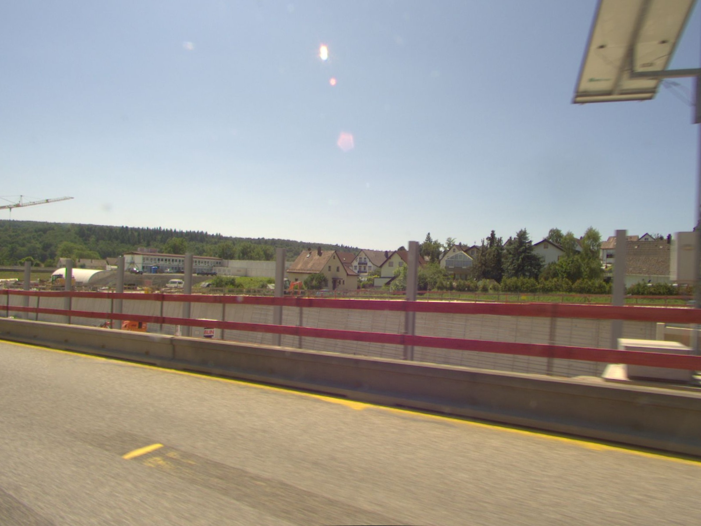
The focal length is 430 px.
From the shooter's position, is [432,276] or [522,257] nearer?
[432,276]

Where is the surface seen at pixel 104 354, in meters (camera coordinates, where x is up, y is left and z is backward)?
(-1.74, 4.85, -8.74)

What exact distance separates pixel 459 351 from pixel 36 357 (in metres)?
28.2

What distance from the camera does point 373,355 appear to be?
120 ft

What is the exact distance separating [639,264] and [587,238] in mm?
10182

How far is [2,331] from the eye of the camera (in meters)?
11.5

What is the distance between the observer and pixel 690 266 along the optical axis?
525 cm

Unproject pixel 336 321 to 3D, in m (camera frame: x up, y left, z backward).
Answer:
(-5.19, 1.21, -39.58)

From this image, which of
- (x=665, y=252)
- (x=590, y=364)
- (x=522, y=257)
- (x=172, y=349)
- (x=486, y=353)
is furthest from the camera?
(x=522, y=257)

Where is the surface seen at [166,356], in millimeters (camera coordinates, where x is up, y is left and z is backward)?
(-1560, 3191, -7634)

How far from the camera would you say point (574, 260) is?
60.9 m

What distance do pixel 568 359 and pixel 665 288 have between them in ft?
81.1

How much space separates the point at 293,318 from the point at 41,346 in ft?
108

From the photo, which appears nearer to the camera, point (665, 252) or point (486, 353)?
point (486, 353)

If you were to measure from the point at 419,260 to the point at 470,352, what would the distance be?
22200 mm

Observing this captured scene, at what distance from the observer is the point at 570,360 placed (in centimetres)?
2791

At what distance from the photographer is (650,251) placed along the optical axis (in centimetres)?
5750

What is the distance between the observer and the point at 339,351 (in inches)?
1518

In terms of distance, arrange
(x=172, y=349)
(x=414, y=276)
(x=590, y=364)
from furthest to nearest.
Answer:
1. (x=590, y=364)
2. (x=414, y=276)
3. (x=172, y=349)

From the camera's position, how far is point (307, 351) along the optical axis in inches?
1598

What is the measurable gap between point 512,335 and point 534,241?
1775 inches

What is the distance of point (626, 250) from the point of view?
28.9 feet

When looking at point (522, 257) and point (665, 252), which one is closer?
point (665, 252)
